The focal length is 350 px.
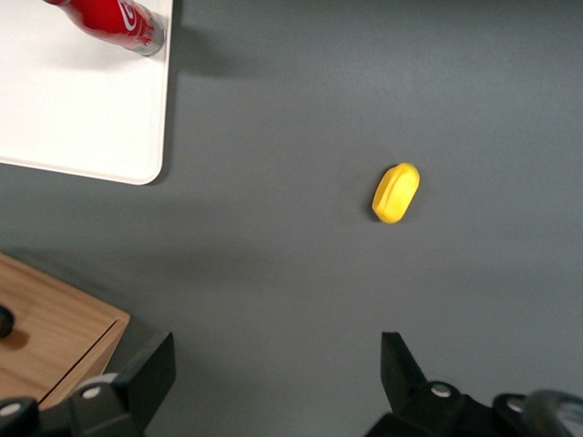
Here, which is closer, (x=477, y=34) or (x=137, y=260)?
(x=477, y=34)

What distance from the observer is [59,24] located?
428 mm

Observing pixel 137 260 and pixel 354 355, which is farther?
pixel 354 355

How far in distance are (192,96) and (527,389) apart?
0.714m

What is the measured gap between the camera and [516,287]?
21.34 inches

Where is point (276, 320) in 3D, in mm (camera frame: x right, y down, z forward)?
(-31, 160, 550)

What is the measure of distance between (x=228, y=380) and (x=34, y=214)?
1.272 ft

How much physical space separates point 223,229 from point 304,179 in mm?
137

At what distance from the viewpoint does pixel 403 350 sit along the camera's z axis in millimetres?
118

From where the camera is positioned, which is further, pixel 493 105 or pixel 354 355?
pixel 354 355

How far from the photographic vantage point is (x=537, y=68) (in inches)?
17.87

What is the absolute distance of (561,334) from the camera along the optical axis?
569mm

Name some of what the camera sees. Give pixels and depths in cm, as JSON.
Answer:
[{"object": "tray", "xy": [82, 109], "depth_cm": 45.6}, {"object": "coke bottle", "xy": [114, 20], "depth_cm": 33.2}]

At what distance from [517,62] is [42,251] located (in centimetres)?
71.0

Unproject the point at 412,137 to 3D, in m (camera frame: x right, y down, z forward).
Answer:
(0.158, -0.111, 0.475)

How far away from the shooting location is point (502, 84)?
45.8 cm

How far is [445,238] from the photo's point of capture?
1.697 feet

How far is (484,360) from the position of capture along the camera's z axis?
0.579 metres
